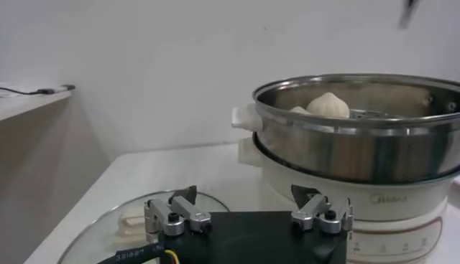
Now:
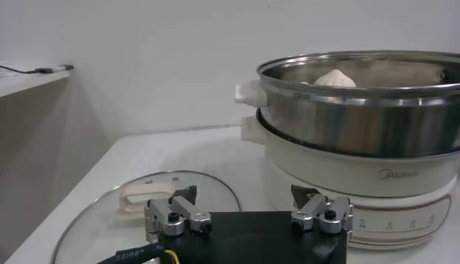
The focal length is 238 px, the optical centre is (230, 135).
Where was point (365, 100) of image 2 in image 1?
[356, 130]
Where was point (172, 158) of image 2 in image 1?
[171, 176]
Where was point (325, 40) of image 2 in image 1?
[319, 60]
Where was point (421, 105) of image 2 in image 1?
[409, 134]
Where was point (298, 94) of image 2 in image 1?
[292, 121]
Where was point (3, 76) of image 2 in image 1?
[5, 97]
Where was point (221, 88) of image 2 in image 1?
[218, 106]
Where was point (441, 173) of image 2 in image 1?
[430, 197]
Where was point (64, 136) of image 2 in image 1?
[63, 154]
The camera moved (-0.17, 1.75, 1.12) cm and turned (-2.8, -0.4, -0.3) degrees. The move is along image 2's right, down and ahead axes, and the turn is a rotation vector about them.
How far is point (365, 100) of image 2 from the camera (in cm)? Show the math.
Match in image 1: (356, 130)
Lens distortion: small
Without the rotation = (356, 130) rotated by (2.8, 0.4, 0.3) degrees = (358, 119)
Shift in y = 119 - 100 = 19 px
Pixels from centre = 119 - 135 = -16 px
Depth = (focal length × move down - pixels from centre × move ahead) / shift = (238 × 1.75 - (-16) × 1.12) / 19 = (416.5 - (-17.92)) / 19 = 434.42 / 19 = 22.9 cm
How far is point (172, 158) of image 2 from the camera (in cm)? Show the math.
Match in image 1: (171, 176)
Lens distortion: small
Without the rotation = (171, 176) rotated by (2.8, 0.4, 0.3) degrees = (173, 164)
Shift in y = 164 - 158 = 6 px, too small to triangulate
Estimated depth ≈ 59.0 cm
